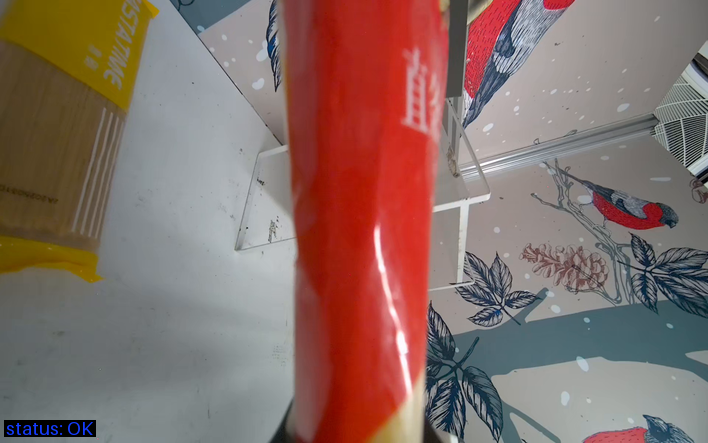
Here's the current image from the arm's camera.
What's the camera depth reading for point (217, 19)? Approximately 41.2 centimetres.
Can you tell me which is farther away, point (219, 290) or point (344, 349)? Point (219, 290).
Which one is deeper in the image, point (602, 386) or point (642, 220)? Point (642, 220).
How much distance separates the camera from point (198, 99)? Approximately 36.8 centimetres.
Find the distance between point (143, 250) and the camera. Approximately 25.0 centimetres.
